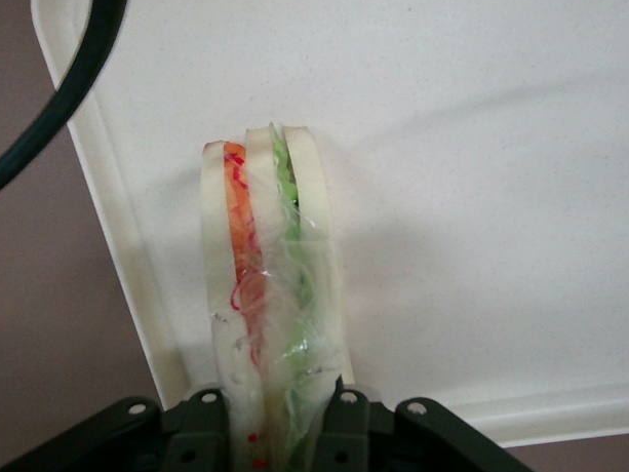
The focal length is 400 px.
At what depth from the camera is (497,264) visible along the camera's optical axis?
0.184m

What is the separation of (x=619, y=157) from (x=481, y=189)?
59mm

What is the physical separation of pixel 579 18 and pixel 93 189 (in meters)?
0.223

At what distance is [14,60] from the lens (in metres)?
0.189

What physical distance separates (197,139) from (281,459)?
13.9 cm

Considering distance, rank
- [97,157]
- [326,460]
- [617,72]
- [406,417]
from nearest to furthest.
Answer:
[326,460] → [406,417] → [617,72] → [97,157]

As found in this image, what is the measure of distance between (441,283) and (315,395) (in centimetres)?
9.9

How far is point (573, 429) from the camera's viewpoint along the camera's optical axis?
196 mm

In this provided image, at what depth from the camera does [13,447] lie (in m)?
0.240

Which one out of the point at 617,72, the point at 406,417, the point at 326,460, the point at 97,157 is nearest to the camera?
the point at 326,460

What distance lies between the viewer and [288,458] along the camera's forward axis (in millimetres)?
108

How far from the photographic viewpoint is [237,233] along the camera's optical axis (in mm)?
145

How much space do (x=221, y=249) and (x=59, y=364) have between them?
0.503 feet

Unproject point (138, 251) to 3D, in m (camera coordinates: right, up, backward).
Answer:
(-0.088, -0.008, -0.200)

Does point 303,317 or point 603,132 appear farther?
point 603,132

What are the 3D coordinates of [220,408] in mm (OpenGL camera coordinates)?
(-27, -49, -113)

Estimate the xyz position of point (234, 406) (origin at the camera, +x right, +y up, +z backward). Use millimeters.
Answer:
(-23, -50, -115)

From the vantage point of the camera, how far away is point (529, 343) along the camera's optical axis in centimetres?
19.1

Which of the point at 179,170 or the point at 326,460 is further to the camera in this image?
the point at 179,170

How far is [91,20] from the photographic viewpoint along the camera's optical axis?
10.2cm

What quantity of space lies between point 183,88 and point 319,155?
6.9 centimetres

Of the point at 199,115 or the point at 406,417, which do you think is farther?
the point at 199,115

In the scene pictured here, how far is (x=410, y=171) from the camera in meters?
0.179
